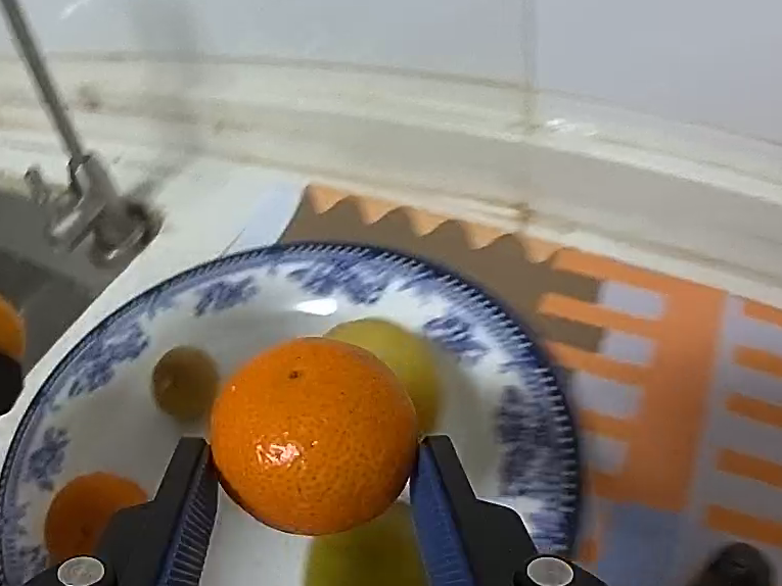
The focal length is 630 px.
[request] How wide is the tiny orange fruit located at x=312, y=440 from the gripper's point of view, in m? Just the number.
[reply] 0.037
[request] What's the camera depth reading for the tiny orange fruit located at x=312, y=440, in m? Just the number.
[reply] 0.105
